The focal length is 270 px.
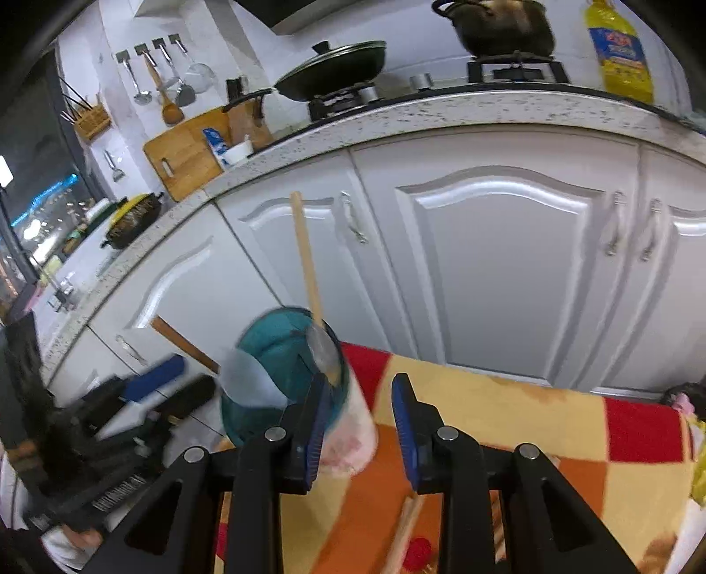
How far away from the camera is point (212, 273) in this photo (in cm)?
66.4

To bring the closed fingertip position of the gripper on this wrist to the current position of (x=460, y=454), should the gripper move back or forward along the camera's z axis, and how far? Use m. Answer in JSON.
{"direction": "back", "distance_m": 0.061}

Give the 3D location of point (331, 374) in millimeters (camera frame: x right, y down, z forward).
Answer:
(-16, 41, 179)

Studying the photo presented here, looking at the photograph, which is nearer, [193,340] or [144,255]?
[144,255]

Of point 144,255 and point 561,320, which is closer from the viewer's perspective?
point 561,320

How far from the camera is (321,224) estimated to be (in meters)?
0.530

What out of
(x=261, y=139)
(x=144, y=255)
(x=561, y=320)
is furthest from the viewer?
(x=261, y=139)

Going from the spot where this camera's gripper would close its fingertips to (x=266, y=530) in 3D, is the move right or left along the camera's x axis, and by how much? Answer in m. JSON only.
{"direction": "left", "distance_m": 0.022}

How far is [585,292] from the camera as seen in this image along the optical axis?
34.2 centimetres

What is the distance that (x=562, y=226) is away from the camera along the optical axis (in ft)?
0.972

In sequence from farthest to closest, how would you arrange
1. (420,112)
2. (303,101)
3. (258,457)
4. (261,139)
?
(261,139) > (303,101) > (420,112) > (258,457)

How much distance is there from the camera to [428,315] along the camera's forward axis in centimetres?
59.9

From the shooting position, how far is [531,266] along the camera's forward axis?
14.72 inches

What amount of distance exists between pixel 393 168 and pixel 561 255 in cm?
29.5

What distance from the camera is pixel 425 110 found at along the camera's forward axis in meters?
0.259

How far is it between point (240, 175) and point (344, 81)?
339mm

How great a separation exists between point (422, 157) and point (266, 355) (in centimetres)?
33.0

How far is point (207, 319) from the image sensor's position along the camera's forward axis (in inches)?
26.37

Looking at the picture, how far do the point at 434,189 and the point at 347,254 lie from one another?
0.250 meters

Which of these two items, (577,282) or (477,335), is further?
(477,335)

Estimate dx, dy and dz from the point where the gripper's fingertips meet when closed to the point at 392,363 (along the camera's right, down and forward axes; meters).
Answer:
(0.043, 0.025, 0.198)

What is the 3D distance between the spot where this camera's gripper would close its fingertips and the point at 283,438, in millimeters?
56

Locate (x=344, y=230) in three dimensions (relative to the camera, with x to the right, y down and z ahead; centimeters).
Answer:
(-2.2, -16.2, 51.6)

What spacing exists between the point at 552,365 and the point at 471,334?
0.725 ft

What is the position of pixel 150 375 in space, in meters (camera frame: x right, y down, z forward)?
(-0.153, 0.047, 0.157)

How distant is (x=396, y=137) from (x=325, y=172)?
5.86 inches

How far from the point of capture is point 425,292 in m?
0.546
